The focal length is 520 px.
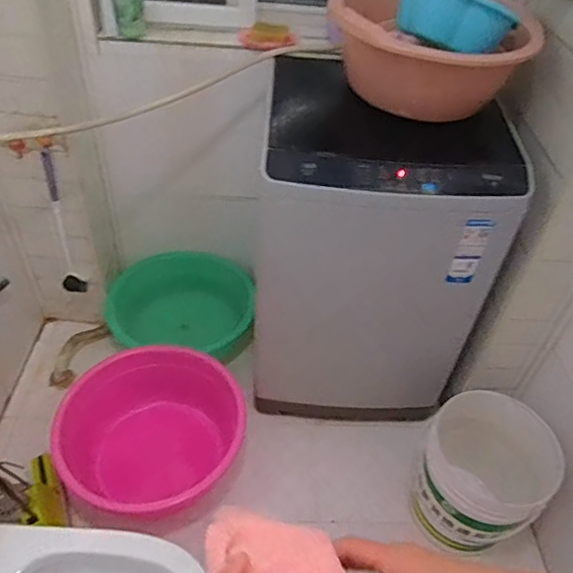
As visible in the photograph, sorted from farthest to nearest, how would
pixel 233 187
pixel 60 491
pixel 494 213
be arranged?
pixel 233 187 → pixel 60 491 → pixel 494 213

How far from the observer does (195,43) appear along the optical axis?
55.42 inches

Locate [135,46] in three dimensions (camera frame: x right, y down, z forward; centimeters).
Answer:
(-41.2, -65.5, 143.1)

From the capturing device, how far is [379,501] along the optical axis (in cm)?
143.1

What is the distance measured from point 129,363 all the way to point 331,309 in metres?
0.617

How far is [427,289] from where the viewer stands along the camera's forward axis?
1241mm

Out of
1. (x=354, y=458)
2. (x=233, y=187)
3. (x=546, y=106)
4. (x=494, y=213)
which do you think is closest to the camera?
(x=494, y=213)

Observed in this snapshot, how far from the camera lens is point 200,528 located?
135.6 centimetres

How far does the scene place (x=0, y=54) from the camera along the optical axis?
4.097ft

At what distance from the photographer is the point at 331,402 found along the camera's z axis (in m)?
1.467

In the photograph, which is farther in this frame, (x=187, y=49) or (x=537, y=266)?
(x=187, y=49)

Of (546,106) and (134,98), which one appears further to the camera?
(134,98)

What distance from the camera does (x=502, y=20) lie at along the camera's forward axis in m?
1.029

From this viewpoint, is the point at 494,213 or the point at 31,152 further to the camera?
the point at 31,152

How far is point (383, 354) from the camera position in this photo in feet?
4.584

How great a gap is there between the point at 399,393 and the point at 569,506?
1.584 ft

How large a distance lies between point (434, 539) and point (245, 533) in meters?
1.152

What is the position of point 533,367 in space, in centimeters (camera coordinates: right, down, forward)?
(63.5, 21.0, 134.9)

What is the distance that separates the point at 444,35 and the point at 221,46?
584 mm

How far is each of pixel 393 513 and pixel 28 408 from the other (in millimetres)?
1121

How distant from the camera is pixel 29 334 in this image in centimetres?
172.8

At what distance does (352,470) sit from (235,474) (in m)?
0.332

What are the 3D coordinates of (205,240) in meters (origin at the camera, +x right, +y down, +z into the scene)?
(-0.286, -0.162, 1.839)
